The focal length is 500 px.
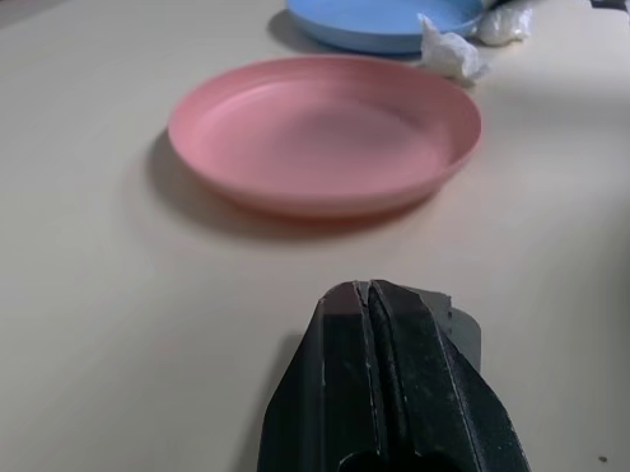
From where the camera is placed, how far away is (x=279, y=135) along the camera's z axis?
0.335 meters

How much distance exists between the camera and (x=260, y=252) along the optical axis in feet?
0.810

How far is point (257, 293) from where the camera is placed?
225 mm

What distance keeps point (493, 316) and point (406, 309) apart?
156 millimetres

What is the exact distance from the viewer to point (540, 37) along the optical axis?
1.630ft

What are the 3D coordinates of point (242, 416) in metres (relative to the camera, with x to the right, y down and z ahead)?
(-0.026, 0.064, 0.176)

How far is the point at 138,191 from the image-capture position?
286 millimetres

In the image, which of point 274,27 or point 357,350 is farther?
point 274,27

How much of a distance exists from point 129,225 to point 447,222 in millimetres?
167

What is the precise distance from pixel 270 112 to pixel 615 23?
419mm

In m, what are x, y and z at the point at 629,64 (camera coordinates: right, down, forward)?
(0.281, -0.154, 0.451)

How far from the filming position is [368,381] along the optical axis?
0.065 meters

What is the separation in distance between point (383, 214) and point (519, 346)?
102 mm

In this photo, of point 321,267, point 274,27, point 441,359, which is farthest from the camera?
point 274,27

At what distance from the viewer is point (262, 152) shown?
320 millimetres

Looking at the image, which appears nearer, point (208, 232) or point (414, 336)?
point (414, 336)

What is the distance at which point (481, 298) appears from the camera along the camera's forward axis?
0.736 ft
